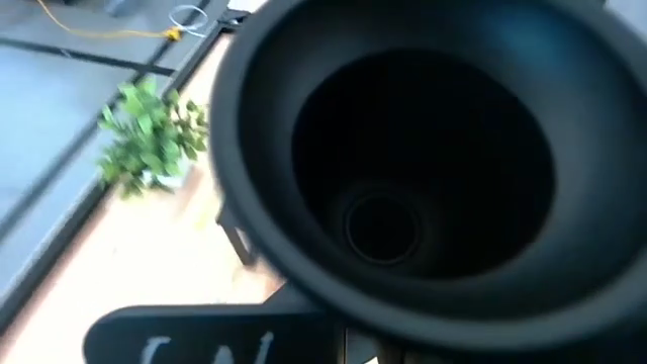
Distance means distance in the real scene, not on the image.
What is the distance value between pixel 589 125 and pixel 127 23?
2.869m

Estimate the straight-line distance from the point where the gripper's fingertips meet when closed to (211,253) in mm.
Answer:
408

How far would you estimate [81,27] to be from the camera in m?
2.229

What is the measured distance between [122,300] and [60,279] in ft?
0.320

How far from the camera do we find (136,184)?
1.498 feet

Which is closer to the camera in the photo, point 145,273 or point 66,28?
point 145,273

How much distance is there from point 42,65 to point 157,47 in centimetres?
66.6

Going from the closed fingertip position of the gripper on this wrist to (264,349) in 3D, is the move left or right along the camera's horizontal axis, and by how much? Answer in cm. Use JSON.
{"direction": "left", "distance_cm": 1.7}

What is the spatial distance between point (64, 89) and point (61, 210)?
87.3cm

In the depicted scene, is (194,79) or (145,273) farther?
(194,79)

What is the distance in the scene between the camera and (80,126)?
67.84 inches

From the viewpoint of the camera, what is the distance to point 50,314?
415 mm

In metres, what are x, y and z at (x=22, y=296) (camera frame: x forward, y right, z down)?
(0.421, -0.393, 0.145)

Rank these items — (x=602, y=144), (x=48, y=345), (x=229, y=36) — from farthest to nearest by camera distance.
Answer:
(x=229, y=36) > (x=48, y=345) > (x=602, y=144)

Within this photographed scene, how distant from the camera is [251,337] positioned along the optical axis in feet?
0.117

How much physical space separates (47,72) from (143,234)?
217.6cm

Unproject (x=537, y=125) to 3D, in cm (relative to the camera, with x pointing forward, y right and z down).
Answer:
(8.3, 5.4, -1.5)

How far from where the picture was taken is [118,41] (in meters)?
2.154

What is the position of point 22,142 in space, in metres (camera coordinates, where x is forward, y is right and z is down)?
(1.650, -1.546, -0.218)

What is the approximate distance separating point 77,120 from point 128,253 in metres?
1.726

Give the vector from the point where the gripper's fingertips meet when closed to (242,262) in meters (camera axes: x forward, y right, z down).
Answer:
(0.353, -0.129, 0.091)

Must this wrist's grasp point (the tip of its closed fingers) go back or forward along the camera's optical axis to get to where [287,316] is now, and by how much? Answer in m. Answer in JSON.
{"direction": "back", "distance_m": 0.074}

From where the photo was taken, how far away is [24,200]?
1467 mm

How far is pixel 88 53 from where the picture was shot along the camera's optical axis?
2.076 metres

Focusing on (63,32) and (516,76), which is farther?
(63,32)

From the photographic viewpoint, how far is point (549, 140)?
0.264ft

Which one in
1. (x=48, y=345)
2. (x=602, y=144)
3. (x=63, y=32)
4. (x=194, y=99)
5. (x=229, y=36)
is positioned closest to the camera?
(x=602, y=144)
